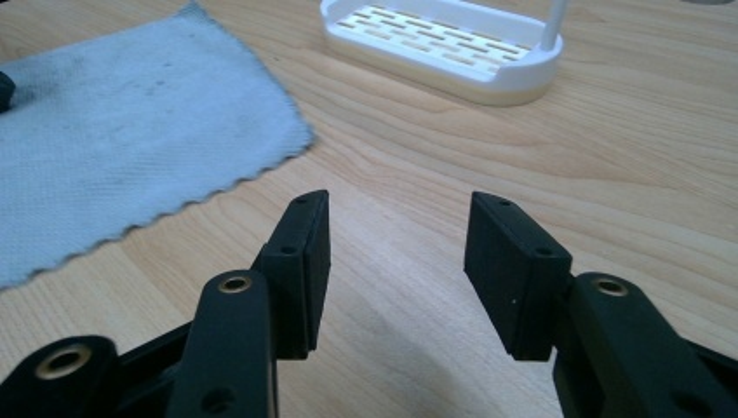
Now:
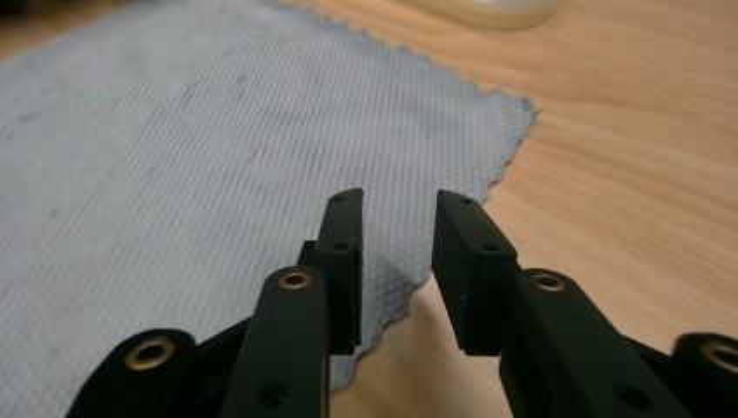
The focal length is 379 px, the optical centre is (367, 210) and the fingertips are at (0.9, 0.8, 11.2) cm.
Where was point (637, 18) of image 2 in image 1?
[632, 89]
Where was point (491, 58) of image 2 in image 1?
[492, 135]
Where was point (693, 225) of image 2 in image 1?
[704, 310]
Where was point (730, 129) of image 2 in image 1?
[733, 204]
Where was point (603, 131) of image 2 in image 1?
[605, 209]
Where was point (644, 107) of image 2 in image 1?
[645, 182]
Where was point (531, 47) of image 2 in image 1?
[530, 123]
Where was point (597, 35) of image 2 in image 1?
[594, 108]
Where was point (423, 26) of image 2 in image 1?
[425, 104]
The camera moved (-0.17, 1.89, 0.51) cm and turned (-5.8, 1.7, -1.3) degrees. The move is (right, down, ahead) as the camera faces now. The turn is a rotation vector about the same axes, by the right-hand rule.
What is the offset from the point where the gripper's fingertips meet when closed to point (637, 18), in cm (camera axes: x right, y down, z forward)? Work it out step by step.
Same point in image 1: (632, 89)
Lens distortion: small
With the camera's turn undone = (632, 89) rotated by (5.8, -1.7, 1.3) degrees = (628, 54)
Parallax in y = 54 - 18 = 36 px
Pixels from centre = 54 - 210 = -156 px
Depth = (focal length · move down - pixels from centre · move ahead) / parallax = (379 · 1.89 - (-156) · 0.51) / 36 = (716.31 - (-79.56)) / 36 = 795.87 / 36 = 22.1 cm
Right of the camera ≈ 16.0 cm
Down from the camera ≈ -11.3 cm
From the fingertips = (right, down, depth) - fingertips = (16.0, -11.3, 22.1) - (0.9, 0.8, 11.2) = (15.1, -12.1, 10.9) cm
Is that point where the fingertips would close? no
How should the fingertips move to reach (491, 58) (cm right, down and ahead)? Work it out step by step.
Same point in image 1: (492, 135)
Lens distortion: small
With the camera's turn undone = (492, 135) rotated by (5.8, -1.7, 1.3) degrees = (485, 98)
Parallax in y = 98 - 58 = 40 px
Pixels from centre = 98 - 210 = -112 px
Depth = (focal length · move down - pixels from centre · move ahead) / parallax = (379 · 1.89 - (-112) · 0.51) / 40 = (716.31 - (-57.12)) / 40 = 773.43 / 40 = 19.3 cm
Right of the camera = (x - centre x) · depth / focal length = (491 - 367) · 19.3 / 379 = 6.3 cm
Down from the camera = (y - centre y) · depth / focal length = (58 - 210) · 19.3 / 379 = -7.7 cm
From the fingertips = (right, down, depth) - fingertips = (6.3, -7.7, 19.3) - (0.9, 0.8, 11.2) = (5.4, -8.5, 8.1) cm
Is that point where the fingertips would close? no
